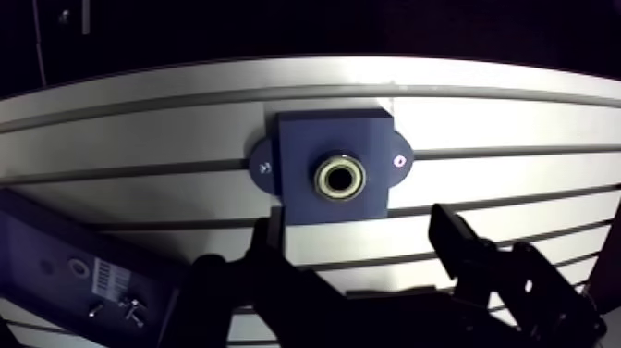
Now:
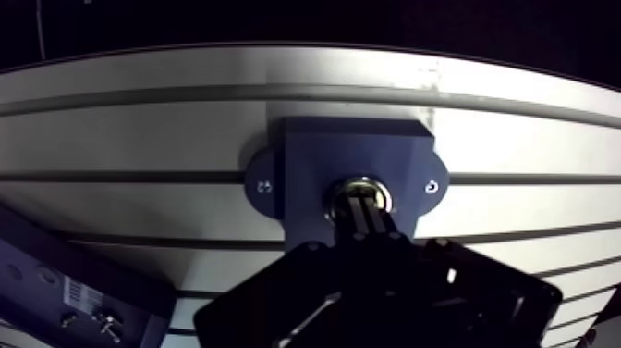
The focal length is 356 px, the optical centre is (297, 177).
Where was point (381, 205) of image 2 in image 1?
[359, 179]
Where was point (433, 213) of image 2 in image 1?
[402, 184]
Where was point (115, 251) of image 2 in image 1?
[140, 237]
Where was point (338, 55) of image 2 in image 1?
[318, 63]
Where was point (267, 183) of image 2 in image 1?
[267, 165]
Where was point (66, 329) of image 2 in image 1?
[94, 319]
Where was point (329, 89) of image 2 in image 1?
[312, 89]
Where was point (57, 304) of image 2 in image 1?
[86, 294]
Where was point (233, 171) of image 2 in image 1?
[239, 159]
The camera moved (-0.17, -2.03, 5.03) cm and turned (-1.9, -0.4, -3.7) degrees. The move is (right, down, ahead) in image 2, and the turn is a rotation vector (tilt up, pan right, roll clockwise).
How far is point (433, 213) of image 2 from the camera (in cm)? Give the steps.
Match in image 1: (402, 184)
Lens distortion: too large to triangulate
Depth by eye ~ 21.8 cm
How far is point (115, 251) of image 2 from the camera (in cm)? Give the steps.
Match in image 1: (140, 237)
Lens distortion: too large to triangulate
Depth by eye ~ 22.8 cm
